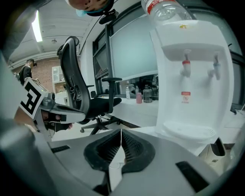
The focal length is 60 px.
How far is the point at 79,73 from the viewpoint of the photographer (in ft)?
1.043

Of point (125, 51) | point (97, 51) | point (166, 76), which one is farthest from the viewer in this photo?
point (97, 51)

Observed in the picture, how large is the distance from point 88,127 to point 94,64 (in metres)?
1.987

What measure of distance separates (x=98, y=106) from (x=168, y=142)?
19.55 inches

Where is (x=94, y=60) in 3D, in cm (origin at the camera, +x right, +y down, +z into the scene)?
(-97.8, -140.3, 165.7)

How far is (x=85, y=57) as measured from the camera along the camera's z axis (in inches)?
60.19

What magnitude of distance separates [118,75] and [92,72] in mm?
1169

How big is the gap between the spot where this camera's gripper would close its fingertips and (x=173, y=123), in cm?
22.0

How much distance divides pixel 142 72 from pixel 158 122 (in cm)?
84.0

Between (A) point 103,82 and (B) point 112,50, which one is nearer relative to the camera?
(B) point 112,50

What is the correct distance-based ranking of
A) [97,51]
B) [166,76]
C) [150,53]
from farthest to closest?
[97,51]
[150,53]
[166,76]

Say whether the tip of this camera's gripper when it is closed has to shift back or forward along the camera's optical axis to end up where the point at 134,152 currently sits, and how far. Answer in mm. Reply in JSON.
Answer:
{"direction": "back", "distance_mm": 41}

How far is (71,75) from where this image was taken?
1.237 ft

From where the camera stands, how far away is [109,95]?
1.680 feet

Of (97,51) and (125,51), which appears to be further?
(97,51)

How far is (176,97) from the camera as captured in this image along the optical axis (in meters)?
0.163

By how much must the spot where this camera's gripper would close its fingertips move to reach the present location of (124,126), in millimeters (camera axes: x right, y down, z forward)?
(33, 348, 730)

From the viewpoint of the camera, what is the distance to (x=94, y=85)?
6.077 feet

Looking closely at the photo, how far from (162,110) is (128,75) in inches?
38.40

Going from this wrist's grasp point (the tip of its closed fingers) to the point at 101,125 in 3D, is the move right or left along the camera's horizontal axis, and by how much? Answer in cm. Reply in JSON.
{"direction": "left", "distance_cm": 26.7}

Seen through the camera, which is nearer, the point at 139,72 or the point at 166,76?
the point at 166,76

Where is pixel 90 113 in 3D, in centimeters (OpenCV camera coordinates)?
(-25.4, 10.4, 41.4)

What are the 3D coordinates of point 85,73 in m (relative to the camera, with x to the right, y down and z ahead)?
(-1.257, -0.930, 1.668)

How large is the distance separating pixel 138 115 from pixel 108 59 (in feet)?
4.344

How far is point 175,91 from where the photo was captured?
0.163 metres

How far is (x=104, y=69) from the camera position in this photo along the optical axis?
1441mm

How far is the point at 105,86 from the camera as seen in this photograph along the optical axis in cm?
181.1
